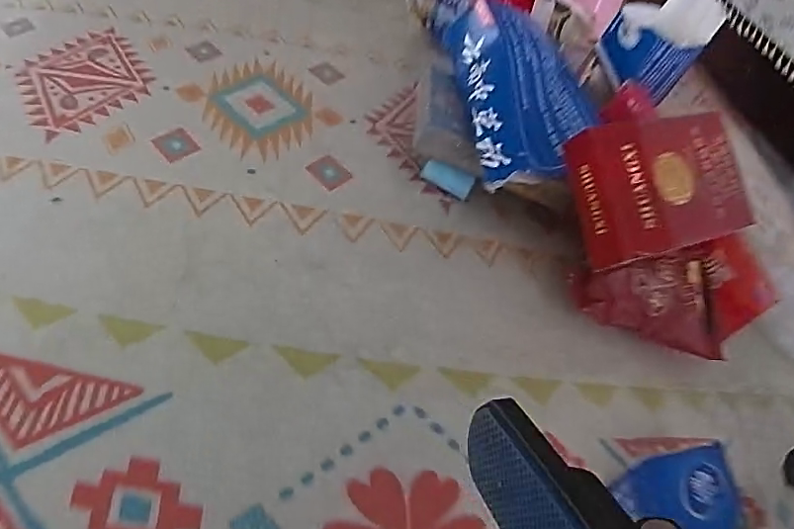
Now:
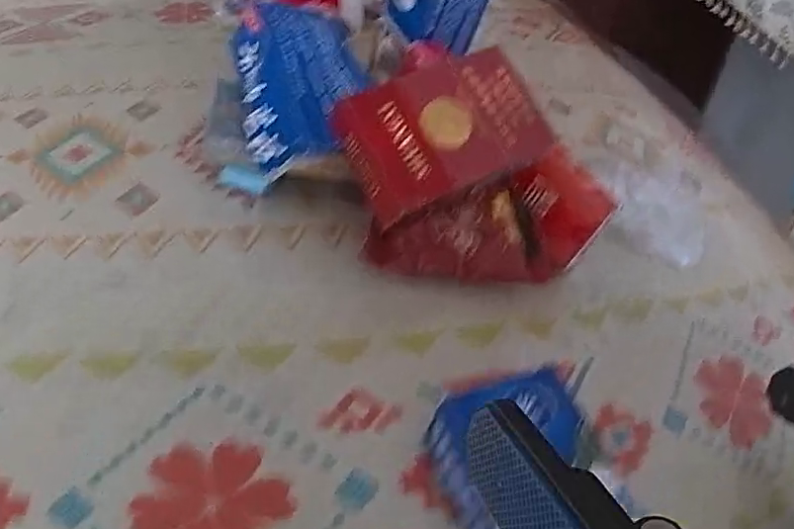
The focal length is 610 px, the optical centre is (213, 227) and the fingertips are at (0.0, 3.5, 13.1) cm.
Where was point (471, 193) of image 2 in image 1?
[676, 253]
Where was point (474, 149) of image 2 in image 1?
[692, 211]
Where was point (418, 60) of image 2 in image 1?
[630, 101]
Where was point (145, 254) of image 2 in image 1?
[342, 238]
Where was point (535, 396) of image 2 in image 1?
[710, 476]
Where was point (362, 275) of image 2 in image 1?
[552, 310]
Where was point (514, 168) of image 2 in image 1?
[715, 239]
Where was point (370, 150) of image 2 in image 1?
[605, 187]
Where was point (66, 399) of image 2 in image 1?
[252, 394]
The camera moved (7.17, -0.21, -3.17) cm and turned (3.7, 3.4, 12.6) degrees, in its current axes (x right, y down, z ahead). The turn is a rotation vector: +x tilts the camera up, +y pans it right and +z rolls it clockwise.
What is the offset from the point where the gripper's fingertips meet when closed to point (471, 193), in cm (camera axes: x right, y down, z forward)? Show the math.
Same point in image 1: (676, 253)
Lens distortion: too large to triangulate
Depth by eye ~ 24.6 cm
Right of the camera ~ 11.1 cm
Down from the camera ~ -1.5 cm
Offset = (right, down, depth) - fingertips = (11.1, -1.5, 24.6) - (0.0, 3.5, 13.1) = (11.1, -5.0, 11.5) cm
If I closed now, would that point be between the fingertips? no
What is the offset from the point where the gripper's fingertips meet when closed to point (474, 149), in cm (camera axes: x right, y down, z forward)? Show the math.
Same point in image 1: (692, 211)
Lens distortion: too large to triangulate
Depth by eye ~ 23.9 cm
Right of the camera ~ 11.0 cm
Down from the camera ~ -3.3 cm
Offset = (right, down, depth) - fingertips = (11.0, -3.3, 23.9) - (0.0, 3.5, 13.1) = (11.0, -6.8, 10.8) cm
If I closed now, would that point be between the fingertips? no
